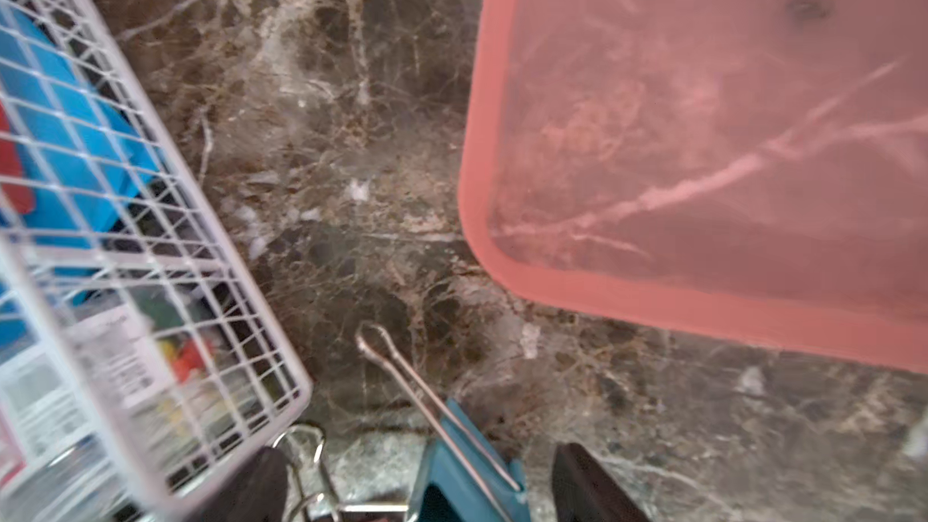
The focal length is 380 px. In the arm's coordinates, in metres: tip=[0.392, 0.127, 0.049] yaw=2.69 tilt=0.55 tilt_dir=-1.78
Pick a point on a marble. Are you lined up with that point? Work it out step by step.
Marble: at (292, 21)
Spot straight below the gripper: (419, 466)
Gap right in the image ≈ -0.054 m
Gap up in the image ≈ 0.133 m
Image right, in the arm's axes = (cos(yaw), sin(yaw)) = (cos(2.69), sin(2.69)) = (-0.900, 0.436)
Image up, in the arm's axes = (-sin(yaw), cos(yaw)) = (-0.436, -0.900)
Move = gap right × image right + gap up × image up = -0.054 × (-0.900, 0.436) + 0.133 × (-0.436, -0.900) = (-0.009, -0.143) m
Goal = tip + move = (0.392, 0.127) + (-0.009, -0.143) = (0.383, -0.016) m
Distance to move = √((-0.009)² + (-0.143)²) = 0.143 m
Lined up (within 0.02 m)? 0.143 ≥ 0.02, so no
